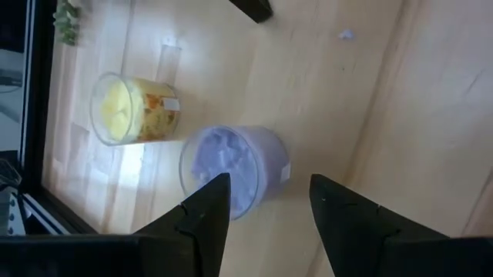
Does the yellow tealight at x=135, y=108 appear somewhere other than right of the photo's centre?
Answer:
yes
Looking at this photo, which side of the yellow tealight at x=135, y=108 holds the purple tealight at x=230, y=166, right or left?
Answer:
right
